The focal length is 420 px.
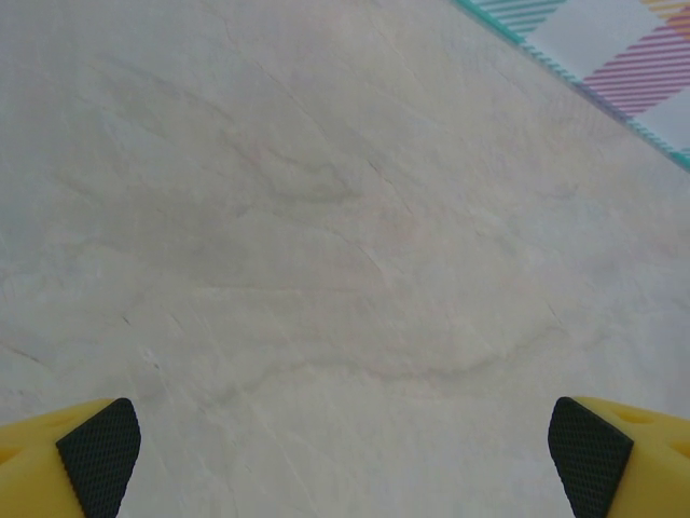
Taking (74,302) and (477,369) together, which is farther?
(477,369)

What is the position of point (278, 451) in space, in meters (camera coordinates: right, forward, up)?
(-0.033, 0.229, -0.104)

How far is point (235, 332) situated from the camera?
23.6cm

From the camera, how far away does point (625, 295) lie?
0.393 m

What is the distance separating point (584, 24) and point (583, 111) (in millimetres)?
84

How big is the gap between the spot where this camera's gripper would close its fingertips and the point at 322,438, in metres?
0.162

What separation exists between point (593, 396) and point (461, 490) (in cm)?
16.1

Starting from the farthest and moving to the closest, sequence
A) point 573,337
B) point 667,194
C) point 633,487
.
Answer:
point 667,194 > point 573,337 > point 633,487

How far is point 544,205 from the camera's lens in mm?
378

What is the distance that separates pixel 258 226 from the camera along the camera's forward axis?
25.8 cm

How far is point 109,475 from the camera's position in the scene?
0.272ft

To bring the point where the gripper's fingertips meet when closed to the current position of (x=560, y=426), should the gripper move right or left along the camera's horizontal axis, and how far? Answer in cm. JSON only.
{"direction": "right", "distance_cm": 4.6}

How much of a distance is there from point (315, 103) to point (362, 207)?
0.083m

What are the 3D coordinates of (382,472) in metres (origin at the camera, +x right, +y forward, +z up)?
(0.026, 0.250, -0.125)

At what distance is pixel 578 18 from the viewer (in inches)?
15.98

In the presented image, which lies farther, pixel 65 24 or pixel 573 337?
pixel 573 337

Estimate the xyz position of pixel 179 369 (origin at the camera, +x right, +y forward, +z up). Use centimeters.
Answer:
(-8.3, 21.9, -5.7)

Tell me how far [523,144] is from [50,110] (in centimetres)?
36.5

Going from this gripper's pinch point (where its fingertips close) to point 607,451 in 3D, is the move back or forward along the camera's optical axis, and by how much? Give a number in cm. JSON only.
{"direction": "back", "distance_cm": 1.9}

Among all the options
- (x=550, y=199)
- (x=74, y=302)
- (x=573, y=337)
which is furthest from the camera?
(x=550, y=199)

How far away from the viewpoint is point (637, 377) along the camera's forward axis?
0.369 m

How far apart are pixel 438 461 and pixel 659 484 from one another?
0.738 ft

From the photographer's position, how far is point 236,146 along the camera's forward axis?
0.873 feet

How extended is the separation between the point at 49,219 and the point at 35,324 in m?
0.053

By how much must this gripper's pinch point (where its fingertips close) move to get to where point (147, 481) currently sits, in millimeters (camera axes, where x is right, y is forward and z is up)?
(-92, 107, -70)

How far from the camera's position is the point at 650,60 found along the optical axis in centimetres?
42.4

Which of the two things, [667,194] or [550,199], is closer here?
[550,199]
